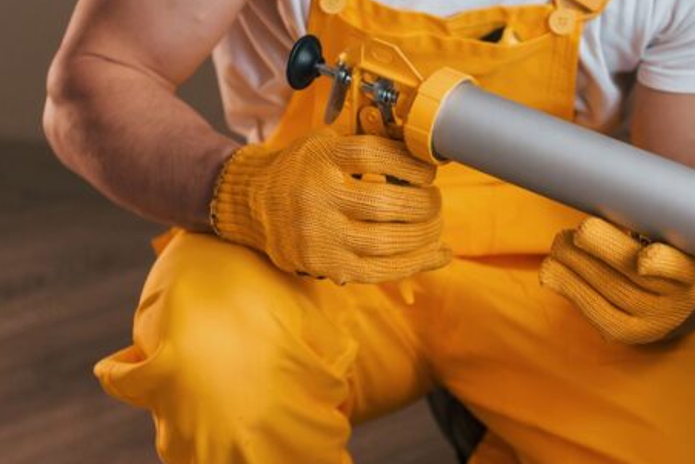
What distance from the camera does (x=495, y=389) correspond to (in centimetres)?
157

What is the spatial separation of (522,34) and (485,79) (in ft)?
0.16

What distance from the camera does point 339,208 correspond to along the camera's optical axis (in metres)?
1.37

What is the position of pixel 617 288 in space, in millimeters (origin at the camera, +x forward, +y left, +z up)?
(1355, -198, -41)

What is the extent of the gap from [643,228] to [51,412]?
1.03 metres

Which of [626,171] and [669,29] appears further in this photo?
[669,29]

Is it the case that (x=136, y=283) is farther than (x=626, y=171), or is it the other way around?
(x=136, y=283)

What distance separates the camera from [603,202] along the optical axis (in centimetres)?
124

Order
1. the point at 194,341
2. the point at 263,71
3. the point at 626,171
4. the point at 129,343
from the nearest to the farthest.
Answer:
the point at 626,171
the point at 194,341
the point at 263,71
the point at 129,343

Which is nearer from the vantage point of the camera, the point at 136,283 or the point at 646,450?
the point at 646,450

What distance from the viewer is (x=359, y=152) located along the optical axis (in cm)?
134

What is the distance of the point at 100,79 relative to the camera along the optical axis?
5.14ft

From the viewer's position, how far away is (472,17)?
1544 millimetres

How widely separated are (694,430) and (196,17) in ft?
1.77

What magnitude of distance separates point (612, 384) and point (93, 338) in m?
0.89

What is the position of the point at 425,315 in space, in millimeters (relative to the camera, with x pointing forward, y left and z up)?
(1592, -66, -72)

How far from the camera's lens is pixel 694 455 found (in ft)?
4.93

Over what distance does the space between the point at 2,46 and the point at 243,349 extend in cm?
116

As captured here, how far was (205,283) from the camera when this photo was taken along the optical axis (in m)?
1.47

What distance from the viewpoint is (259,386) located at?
4.78ft

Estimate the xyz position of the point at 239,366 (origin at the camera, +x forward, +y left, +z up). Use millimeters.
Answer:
(1450, 83, -104)

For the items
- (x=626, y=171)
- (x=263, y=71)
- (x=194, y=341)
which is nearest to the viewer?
(x=626, y=171)

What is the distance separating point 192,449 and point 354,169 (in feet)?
0.91
